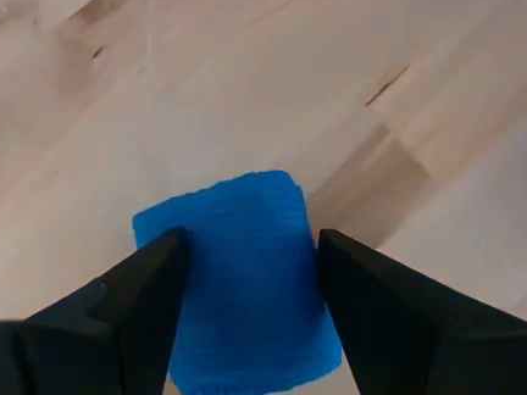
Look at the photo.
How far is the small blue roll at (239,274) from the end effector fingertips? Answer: 0.9 cm.
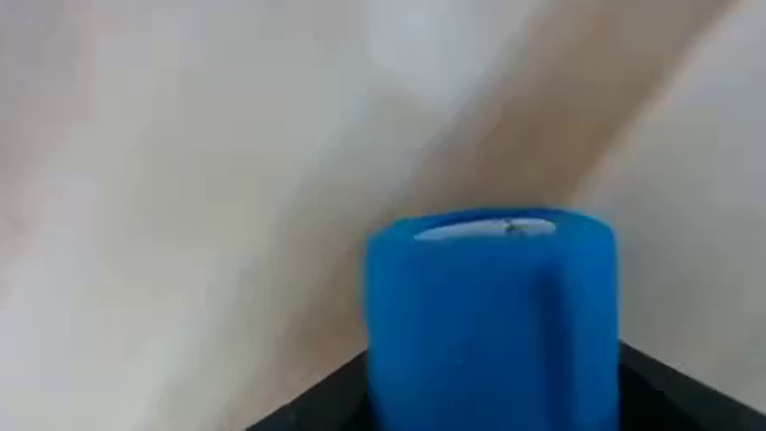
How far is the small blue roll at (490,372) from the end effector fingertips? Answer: 3.4 cm.
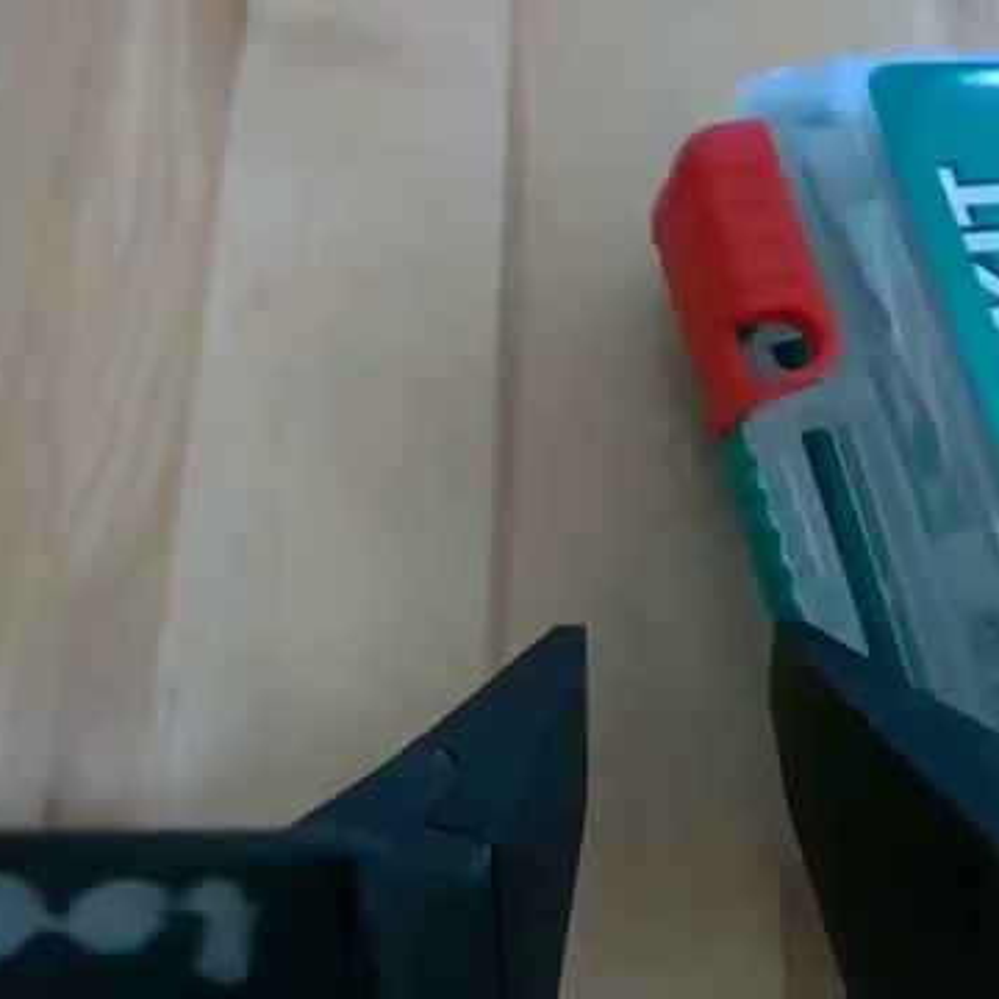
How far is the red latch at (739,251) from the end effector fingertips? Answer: 5.3 cm.
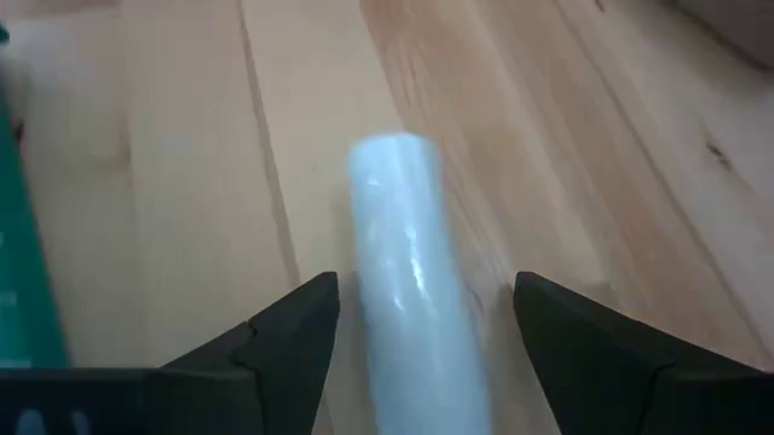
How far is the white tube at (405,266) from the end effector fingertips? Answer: 1.6 cm.
